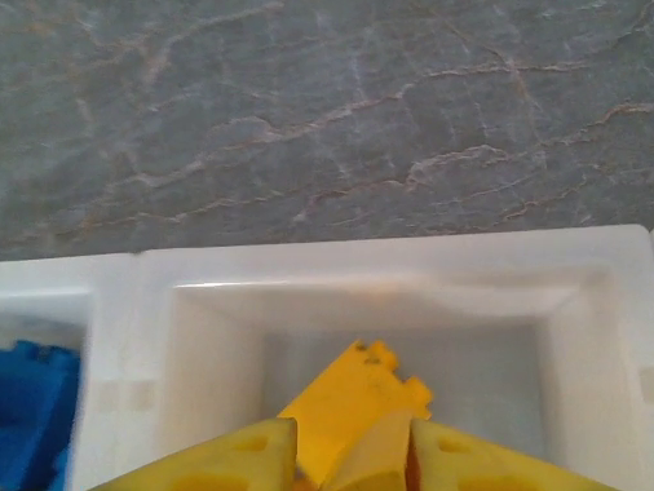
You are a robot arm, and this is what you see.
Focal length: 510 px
[request] Are the camera and the surface at (517, 197) separated by more than 10 centimeters?
(a) No
(b) Yes
[reply] (b)
[request] Tell me the distance from the viewpoint to the surface at (217, 171).
(a) 22.4 centimeters
(b) 44.6 centimeters
[reply] (a)
[request] For the surface at (177, 69) and the surface at (18, 447), which is farther from the camera?
(a) the surface at (177, 69)
(b) the surface at (18, 447)
[reply] (a)
[request] How far from the camera would you say the surface at (489, 49) is?
(a) 22.0 centimeters
(b) 31.4 centimeters
[reply] (a)
[request] For this image, determine the depth of the surface at (164, 290).
(a) 8.2 centimeters
(b) 5.4 centimeters
(c) 12.3 centimeters
(d) 18.5 centimeters
[reply] (c)
[request] I'm wondering how far the surface at (18, 447) is from the surface at (502, 106).
(a) 84.5 centimeters
(b) 42.7 centimeters
(c) 21.6 centimeters
(d) 10.9 centimeters
[reply] (c)
[request] Please compute the straight-line distance between the surface at (489, 49) and the surface at (177, 69).
(a) 23.5 centimeters
(b) 14.5 centimeters
(c) 8.9 centimeters
[reply] (b)
